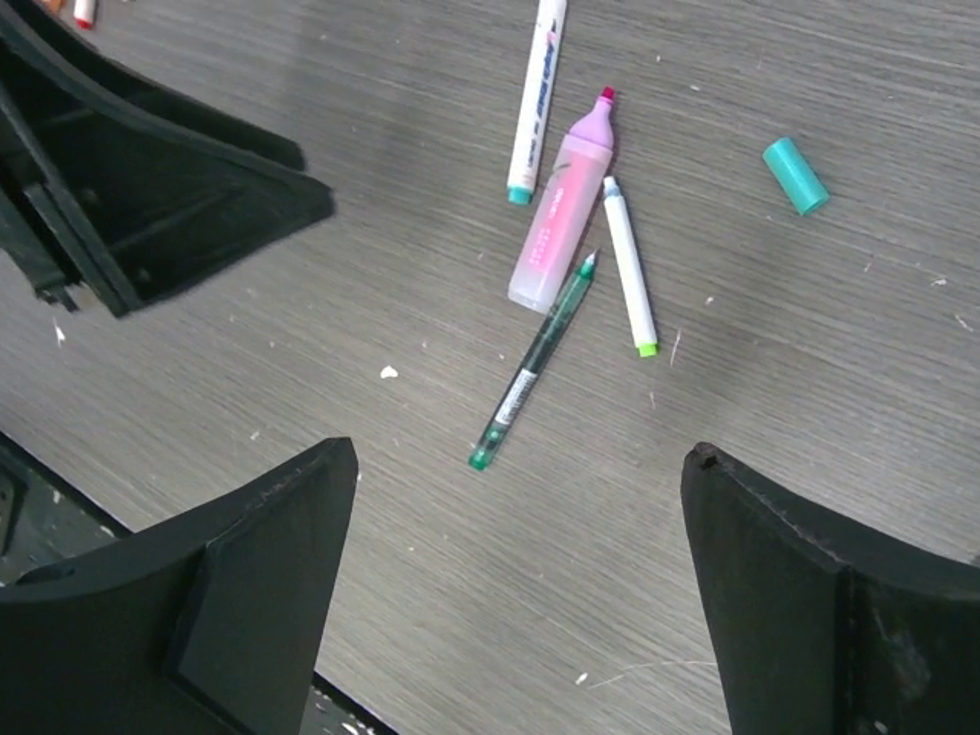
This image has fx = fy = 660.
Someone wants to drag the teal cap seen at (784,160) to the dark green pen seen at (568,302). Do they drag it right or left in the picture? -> left
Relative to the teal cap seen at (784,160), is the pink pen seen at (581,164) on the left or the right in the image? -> left
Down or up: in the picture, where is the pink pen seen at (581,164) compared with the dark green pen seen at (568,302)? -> up
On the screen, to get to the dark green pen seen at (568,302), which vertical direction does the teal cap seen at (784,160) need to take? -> down
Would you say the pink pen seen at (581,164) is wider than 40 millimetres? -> No.
